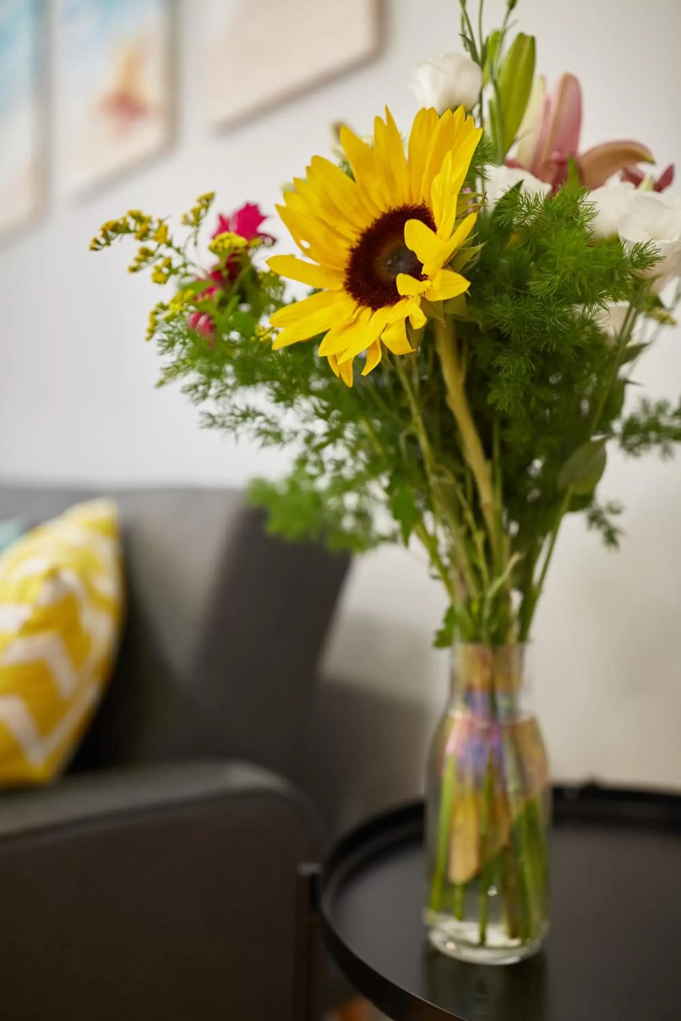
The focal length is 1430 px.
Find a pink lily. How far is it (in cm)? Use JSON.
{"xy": [564, 139], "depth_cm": 92.7}
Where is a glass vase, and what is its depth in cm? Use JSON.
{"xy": [488, 813], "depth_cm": 94.0}
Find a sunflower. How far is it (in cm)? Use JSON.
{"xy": [376, 238], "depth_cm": 82.7}
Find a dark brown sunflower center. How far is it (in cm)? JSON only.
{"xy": [384, 257], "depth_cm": 82.2}
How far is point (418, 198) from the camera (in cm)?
81.8
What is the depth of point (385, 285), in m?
0.818
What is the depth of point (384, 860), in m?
1.100
